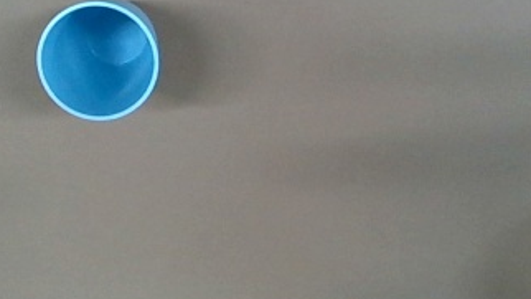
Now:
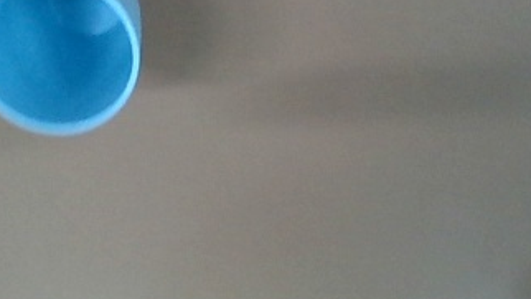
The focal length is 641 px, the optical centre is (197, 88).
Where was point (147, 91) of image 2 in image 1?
[160, 109]
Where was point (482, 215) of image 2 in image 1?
[429, 215]
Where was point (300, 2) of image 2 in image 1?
[275, 40]
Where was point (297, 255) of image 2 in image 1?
[280, 251]
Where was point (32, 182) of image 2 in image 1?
[65, 187]
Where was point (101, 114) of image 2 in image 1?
[129, 105]
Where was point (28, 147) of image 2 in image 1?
[64, 157]
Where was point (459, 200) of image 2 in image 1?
[409, 202]
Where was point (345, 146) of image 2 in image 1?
[315, 155]
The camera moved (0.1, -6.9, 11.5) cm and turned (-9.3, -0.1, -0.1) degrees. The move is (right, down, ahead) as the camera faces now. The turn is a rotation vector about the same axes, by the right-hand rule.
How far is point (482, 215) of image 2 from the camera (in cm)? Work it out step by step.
Same point in image 1: (429, 215)
Lens distortion: small
With the camera's turn undone = (429, 215) rotated by (9.3, 0.1, 0.1) degrees = (426, 110)
Disparity in y = 110 - 215 = -105 px
Pixels from centre = 110 - 88 = 22 px
Depth = (focal length * move down - pixels from centre * move ahead) / disparity = (641 * (-6.9) - 22 * 11.5) / (-105) = (-4422.9 - 253) / (-105) = -4675.9 / (-105) = 44.5 cm
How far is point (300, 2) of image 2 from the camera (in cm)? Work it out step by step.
Same point in image 1: (275, 40)
Lens distortion: small
With the camera's turn undone = (275, 40) rotated by (9.3, 0.1, 0.1) degrees = (278, -67)
Disparity in y = -67 - 2 = -69 px
Pixels from centre = -67 - 88 = -155 px
Depth = (focal length * move down - pixels from centre * move ahead) / disparity = (641 * (-6.9) - (-155) * 11.5) / (-69) = (-4422.9 - (-1782.5)) / (-69) = -2640.4 / (-69) = 38.3 cm
